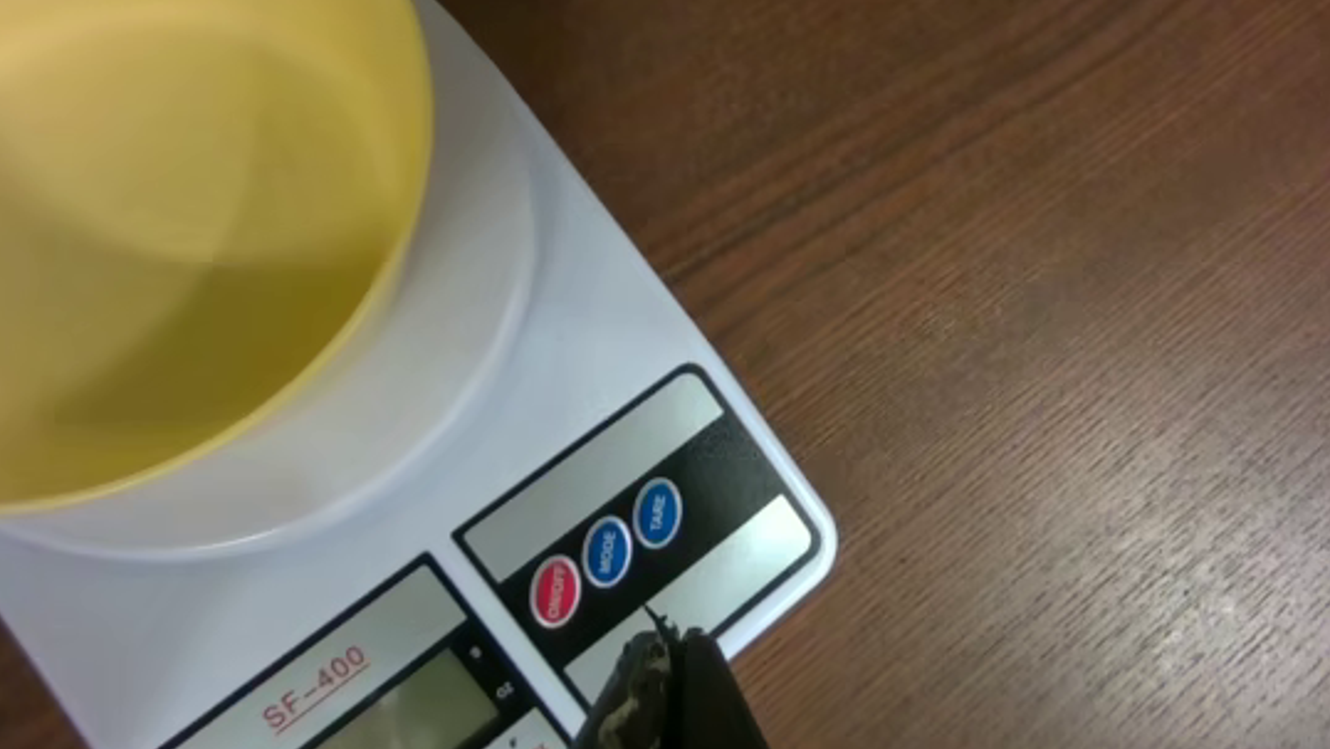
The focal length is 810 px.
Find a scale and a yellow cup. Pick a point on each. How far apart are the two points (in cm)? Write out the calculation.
Scale: pixel (525, 480), depth ≈ 18.0 cm
Yellow cup: pixel (161, 95), depth ≈ 16.4 cm
Offset in the image plane ≈ 10.9 cm
Depth offset = 18.0 - 16.4 = 1.6 cm
Straight-line distance = √(offset in the image plane² + depth offset²) = √(10.9² + 1.6²) = 11.0 cm
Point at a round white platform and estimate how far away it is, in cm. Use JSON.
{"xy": [278, 485], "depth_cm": 15.9}
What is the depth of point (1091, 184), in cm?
24.4
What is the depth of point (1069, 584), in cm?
21.8
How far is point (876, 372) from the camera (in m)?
0.22
